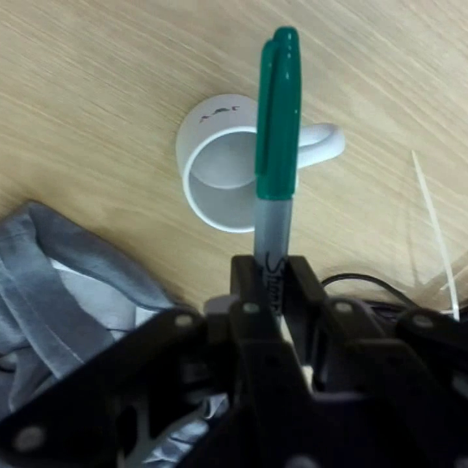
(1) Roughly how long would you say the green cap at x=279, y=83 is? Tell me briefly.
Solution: Best guess, 2.1 inches.
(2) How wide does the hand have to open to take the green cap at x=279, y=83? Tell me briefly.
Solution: Approximately 0.5 inches.
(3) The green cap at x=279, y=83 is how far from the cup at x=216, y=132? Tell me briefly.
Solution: Looks like 8.4 inches.
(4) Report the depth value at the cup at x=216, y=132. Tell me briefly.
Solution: Roughly 14.1 inches.
